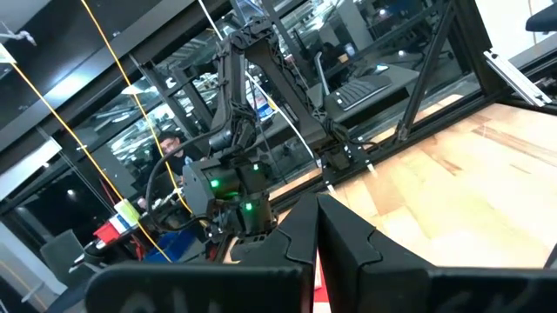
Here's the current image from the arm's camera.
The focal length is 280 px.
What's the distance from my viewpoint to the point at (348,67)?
About 11 feet.
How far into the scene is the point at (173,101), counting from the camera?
About 11 feet.
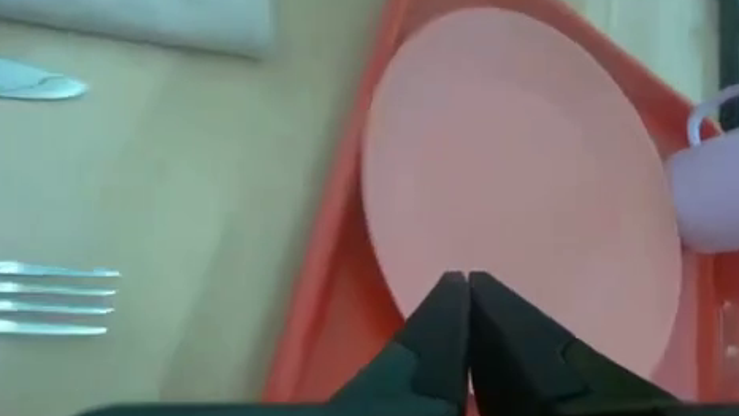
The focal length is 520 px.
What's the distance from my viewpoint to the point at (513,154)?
About 1 foot.
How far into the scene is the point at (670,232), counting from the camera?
About 1 foot.
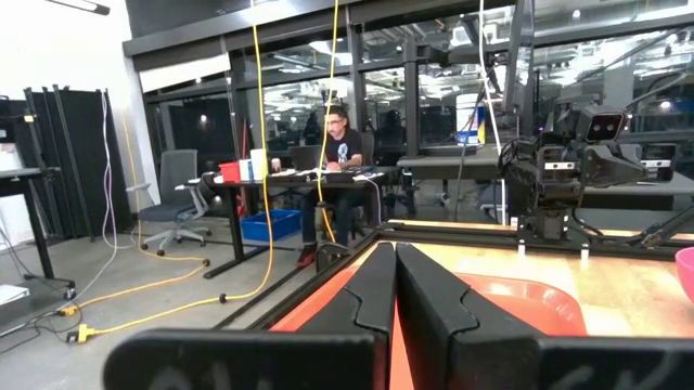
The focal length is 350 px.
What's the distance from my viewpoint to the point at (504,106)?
About 3 feet.
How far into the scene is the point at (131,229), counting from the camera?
About 14 feet.
